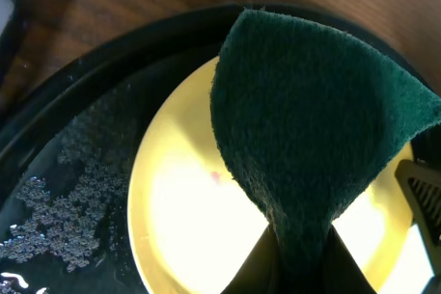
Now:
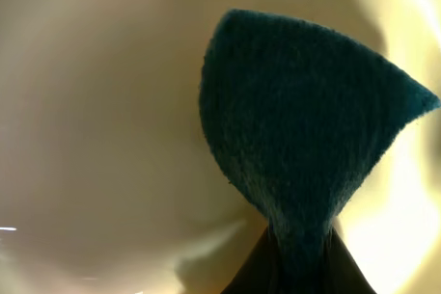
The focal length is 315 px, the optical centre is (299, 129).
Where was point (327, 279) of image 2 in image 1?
on the gripper
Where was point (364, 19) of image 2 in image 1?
hidden
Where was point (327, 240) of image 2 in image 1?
on the gripper
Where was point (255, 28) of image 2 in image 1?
moved
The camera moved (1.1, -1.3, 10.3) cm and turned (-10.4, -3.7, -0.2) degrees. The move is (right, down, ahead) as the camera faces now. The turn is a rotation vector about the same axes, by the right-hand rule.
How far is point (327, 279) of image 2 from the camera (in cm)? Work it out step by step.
In image 1: it moves with the camera, so can't triangulate
Depth ≈ 6.5 cm
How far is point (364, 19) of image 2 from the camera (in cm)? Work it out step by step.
In image 1: hidden, so can't triangulate
Depth ≈ 11.3 cm
